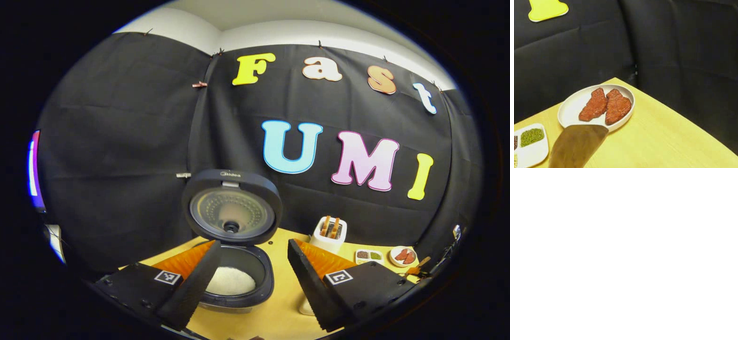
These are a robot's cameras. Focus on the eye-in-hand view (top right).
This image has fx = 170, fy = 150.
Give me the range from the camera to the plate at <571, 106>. 17.9 in
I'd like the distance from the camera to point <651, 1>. 26.7 in
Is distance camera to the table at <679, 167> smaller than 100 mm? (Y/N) N
